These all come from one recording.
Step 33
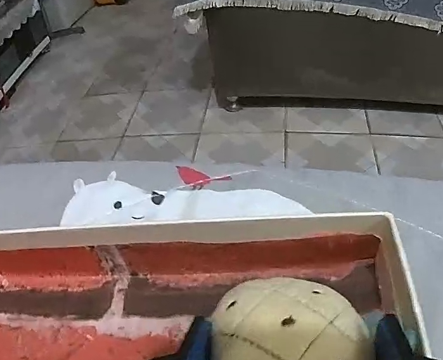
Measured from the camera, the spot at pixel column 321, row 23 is 1.16m away.
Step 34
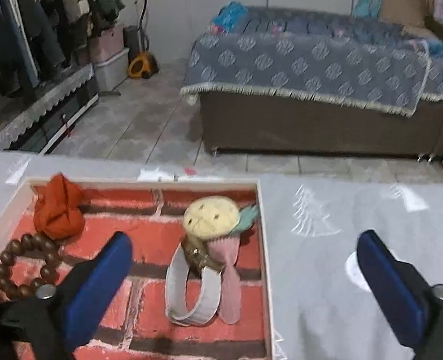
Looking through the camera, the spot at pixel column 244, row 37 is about 1.20m away.
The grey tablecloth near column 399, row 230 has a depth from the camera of 0.27m.
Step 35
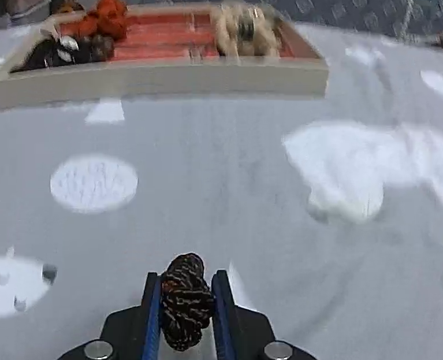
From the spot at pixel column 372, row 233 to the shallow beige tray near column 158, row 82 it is 0.22m.
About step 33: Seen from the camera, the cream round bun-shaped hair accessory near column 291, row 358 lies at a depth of 0.10m.
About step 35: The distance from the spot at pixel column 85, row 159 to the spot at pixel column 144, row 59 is 0.19m.
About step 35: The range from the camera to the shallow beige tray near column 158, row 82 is 0.31m.
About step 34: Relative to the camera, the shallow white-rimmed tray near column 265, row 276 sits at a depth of 0.22m.
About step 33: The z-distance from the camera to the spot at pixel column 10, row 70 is 1.89m.
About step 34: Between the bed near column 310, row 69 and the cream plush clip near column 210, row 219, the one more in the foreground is the cream plush clip.
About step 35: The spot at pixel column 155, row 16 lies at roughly 0.48m from the camera.
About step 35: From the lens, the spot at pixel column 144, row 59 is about 0.39m away.
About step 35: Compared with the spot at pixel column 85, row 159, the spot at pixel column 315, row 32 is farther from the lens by 0.27m.
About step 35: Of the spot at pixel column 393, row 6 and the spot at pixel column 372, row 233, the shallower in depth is the spot at pixel column 372, row 233.
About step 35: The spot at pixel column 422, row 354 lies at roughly 0.14m from the camera.
